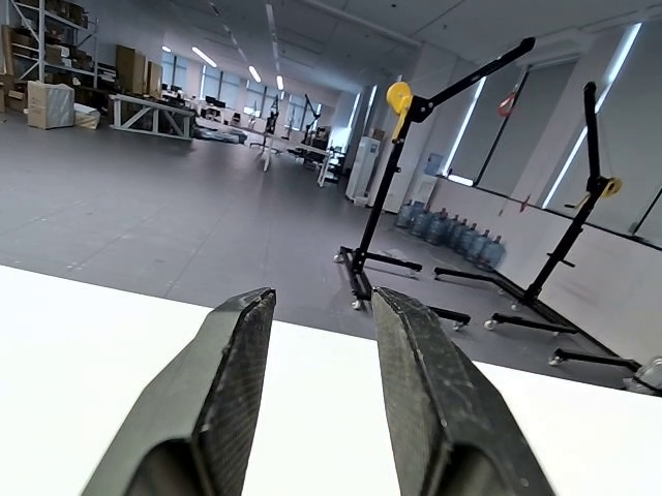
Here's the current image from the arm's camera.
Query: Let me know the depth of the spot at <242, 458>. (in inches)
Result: 2.7 in
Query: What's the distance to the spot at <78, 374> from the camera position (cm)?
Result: 29.2 cm
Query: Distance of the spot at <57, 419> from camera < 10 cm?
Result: no
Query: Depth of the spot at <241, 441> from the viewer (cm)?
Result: 6.7 cm
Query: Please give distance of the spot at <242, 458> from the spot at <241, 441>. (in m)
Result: 0.004 m
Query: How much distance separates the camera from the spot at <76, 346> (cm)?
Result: 31.9 cm
